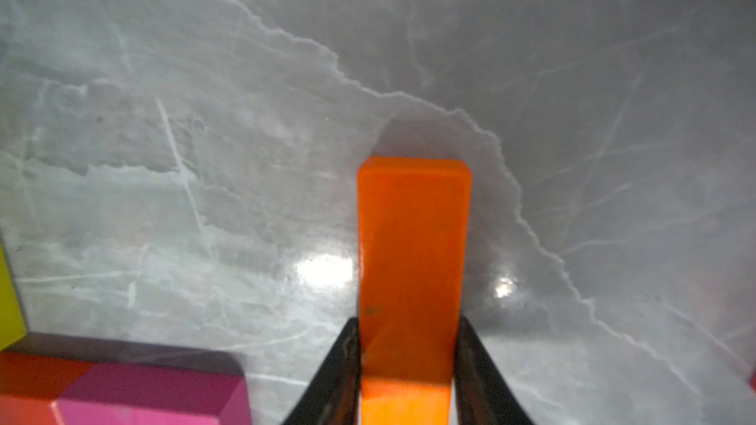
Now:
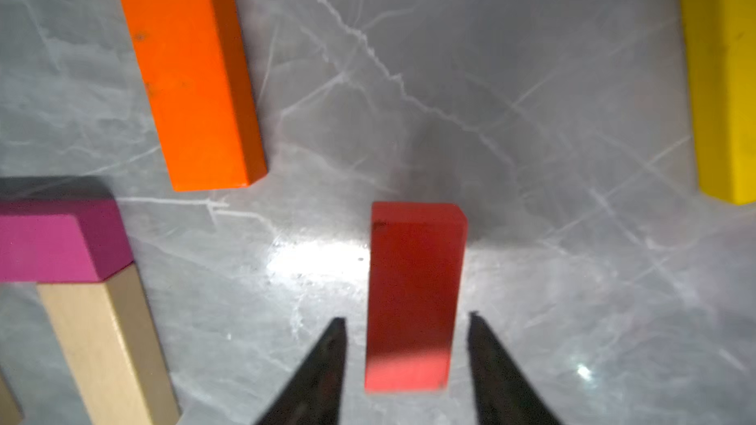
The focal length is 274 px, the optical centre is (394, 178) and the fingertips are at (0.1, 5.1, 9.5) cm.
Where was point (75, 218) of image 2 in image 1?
[217, 420]
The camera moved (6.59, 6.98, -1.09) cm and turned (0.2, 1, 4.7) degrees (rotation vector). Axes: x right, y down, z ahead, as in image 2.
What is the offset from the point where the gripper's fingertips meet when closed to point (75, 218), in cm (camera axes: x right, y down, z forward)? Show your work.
In image 1: (217, 420)
Lens distortion: small
With the camera's turn undone = (217, 420) rotated by (-0.2, -1, -4.7) degrees = (230, 438)
Parallax in y = 438 - 218 = 220 px
Pixels from centre = 438 - 178 = 260 px
Depth = (focal length × move down - pixels from centre × move ahead) / parallax = (274 × 6.98 - 260 × (-1.09)) / 220 = (1912.52 - (-283.4)) / 220 = 2195.92 / 220 = 10.0 cm
Right of the camera = (x - centre x) × depth / focal length = (75 - 394) × 10.0 / 274 = -11.6 cm
Down from the camera = (y - centre y) × depth / focal length = (218 - 178) × 10.0 / 274 = 1.5 cm
Offset = (right, down, depth) - fingertips = (-11.6, 1.5, 10.0) - (0.1, 5.1, 9.5) = (-11.7, -3.6, 0.5) cm
Between the fingers? no
